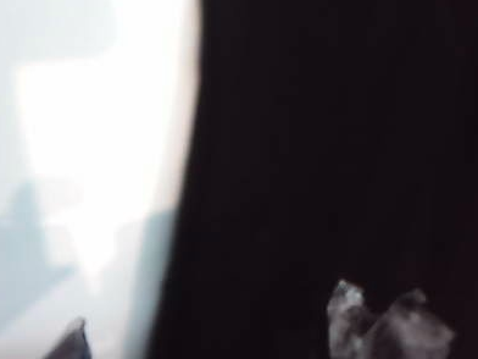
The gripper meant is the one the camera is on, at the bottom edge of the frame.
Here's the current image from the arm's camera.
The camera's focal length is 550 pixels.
Relative to the gripper, how far over to the left or right is the black cloth seen at (412, 123)?
1: left: 65 millimeters
2: right: 65 millimeters
2
How far ahead along the tool axis is the black cloth seen at (412, 123) from the TCP?
1: 154 millimeters
2: 107 millimeters
3: 75 millimeters
2
